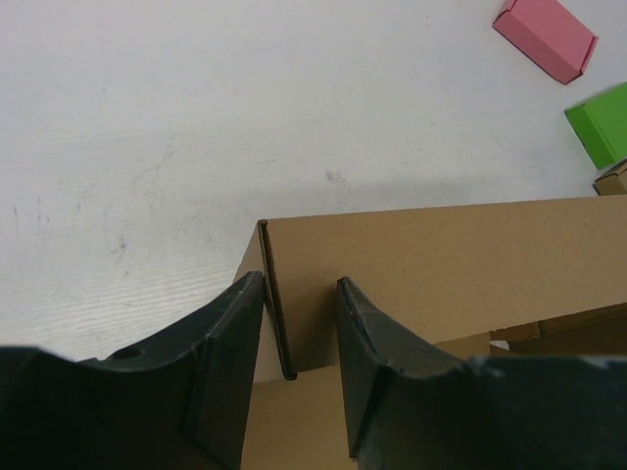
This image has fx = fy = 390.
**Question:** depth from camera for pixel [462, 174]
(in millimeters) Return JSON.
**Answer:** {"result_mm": 419}

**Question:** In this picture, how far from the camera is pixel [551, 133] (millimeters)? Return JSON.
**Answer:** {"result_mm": 477}

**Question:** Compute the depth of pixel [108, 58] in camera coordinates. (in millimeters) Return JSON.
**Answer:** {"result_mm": 333}

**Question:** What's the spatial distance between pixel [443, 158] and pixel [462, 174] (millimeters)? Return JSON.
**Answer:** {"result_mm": 29}

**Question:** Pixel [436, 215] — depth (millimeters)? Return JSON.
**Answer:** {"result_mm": 184}

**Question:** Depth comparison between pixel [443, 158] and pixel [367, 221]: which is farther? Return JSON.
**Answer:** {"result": "pixel [443, 158]"}

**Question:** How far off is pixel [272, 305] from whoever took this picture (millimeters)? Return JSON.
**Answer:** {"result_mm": 150}

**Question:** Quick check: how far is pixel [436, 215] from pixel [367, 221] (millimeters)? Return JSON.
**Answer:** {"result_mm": 37}

